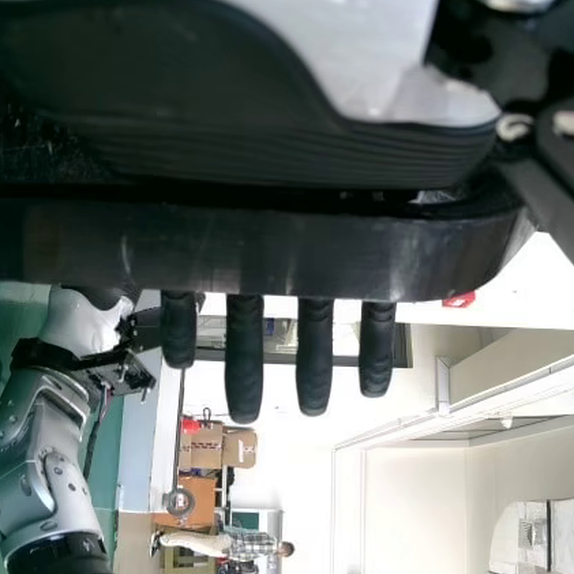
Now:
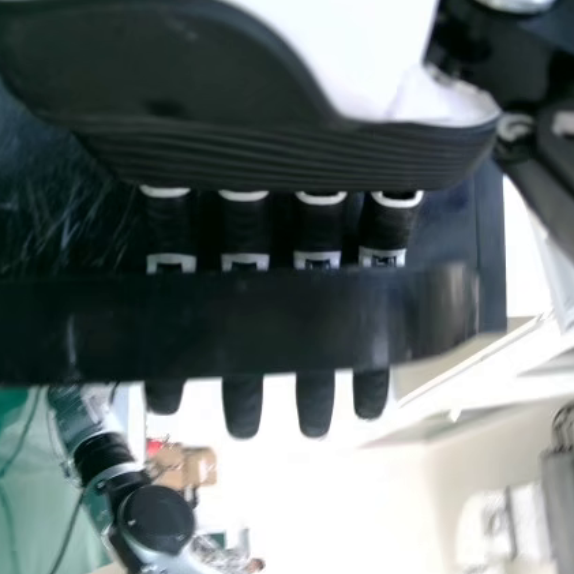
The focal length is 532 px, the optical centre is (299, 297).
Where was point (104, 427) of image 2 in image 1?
[74, 523]
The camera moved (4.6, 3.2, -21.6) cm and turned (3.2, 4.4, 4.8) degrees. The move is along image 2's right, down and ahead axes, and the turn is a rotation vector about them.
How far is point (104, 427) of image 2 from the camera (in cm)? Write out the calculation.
Same point in image 1: (74, 523)
Lens distortion: too large to triangulate
Depth ≈ 46.3 cm
